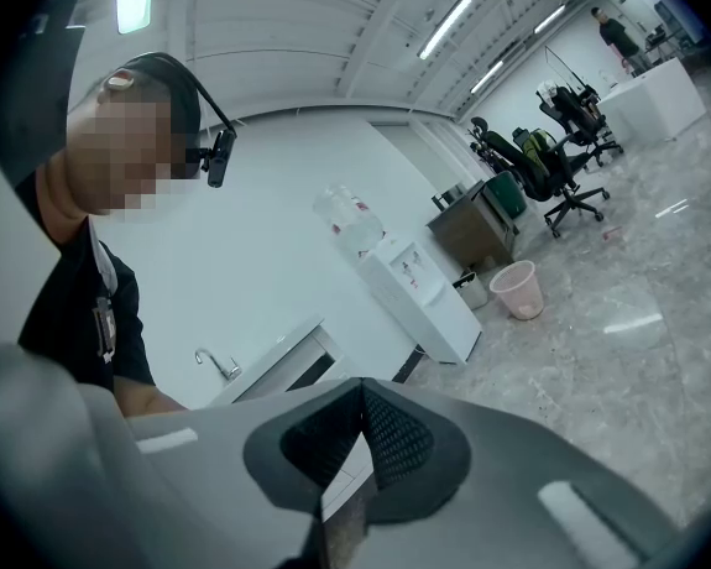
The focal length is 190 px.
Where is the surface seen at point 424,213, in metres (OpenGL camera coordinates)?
(0.767, 0.800, -1.929)

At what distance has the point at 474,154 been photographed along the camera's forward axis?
382.1 cm

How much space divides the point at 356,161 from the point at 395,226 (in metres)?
0.879

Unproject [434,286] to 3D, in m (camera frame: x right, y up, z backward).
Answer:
(0.445, -0.010, -0.996)

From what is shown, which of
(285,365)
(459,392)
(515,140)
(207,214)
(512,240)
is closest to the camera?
(285,365)

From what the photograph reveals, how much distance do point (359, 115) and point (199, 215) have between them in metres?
2.620

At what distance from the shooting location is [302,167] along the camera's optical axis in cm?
151.1

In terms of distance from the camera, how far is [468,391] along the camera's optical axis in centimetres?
76.8

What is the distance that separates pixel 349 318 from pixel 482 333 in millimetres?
892

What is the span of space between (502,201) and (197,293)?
3492 mm

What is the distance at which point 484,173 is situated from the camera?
344.3cm

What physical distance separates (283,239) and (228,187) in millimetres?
652

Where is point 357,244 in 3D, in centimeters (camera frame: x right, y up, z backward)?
(1.3, 23.6, -107.9)

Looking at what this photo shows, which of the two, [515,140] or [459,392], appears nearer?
[459,392]

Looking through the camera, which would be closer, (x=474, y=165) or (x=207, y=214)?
(x=207, y=214)

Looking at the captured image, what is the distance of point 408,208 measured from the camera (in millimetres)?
1847

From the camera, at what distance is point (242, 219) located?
1.175 m

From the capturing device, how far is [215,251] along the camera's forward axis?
3.431 feet

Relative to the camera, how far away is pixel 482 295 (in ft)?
4.142

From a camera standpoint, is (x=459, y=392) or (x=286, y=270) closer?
(x=459, y=392)

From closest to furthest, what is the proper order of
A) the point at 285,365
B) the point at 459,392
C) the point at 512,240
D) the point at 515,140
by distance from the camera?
1. the point at 285,365
2. the point at 459,392
3. the point at 512,240
4. the point at 515,140

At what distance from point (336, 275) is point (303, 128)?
1.795 metres

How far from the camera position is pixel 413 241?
3.393 ft
